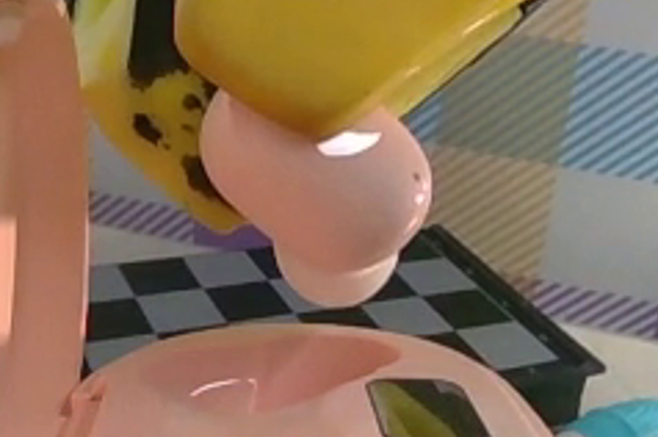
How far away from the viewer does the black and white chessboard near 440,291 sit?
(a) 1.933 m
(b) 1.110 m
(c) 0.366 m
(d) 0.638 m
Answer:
d
